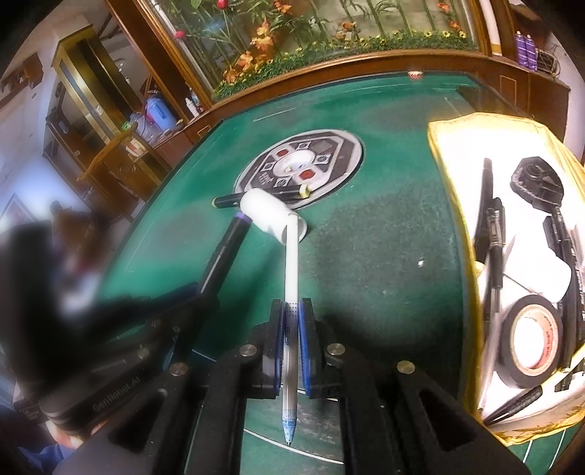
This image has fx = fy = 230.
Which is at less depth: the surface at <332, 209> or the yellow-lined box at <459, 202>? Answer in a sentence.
Of the yellow-lined box at <459, 202> and the surface at <332, 209>, the one nearer the lens is the yellow-lined box at <459, 202>.
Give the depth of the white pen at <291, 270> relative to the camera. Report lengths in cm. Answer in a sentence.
The white pen at <291, 270> sits 13.9 cm from the camera.
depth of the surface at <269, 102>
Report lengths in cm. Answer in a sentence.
Relative to the camera, the surface at <269, 102> sits at a depth of 60.3 cm.
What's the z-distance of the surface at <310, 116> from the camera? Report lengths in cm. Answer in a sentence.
Looking through the camera, the surface at <310, 116> is about 40.1 cm away.
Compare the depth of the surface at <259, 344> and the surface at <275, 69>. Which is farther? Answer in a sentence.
Of the surface at <259, 344> and the surface at <275, 69>, the one sitting further away is the surface at <275, 69>.
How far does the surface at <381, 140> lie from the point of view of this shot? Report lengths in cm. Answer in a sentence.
In this image, the depth of the surface at <381, 140> is roughly 26.3 cm.
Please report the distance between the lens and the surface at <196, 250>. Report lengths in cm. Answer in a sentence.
From the viewpoint of this photo, the surface at <196, 250> is 27.5 cm away.
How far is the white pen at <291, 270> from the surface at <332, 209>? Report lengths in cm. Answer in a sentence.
The distance separating the white pen at <291, 270> and the surface at <332, 209> is roughly 10.6 cm.
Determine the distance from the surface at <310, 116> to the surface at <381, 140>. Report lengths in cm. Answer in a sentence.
The straight-line distance between the surface at <310, 116> and the surface at <381, 140> is 20.2 cm.
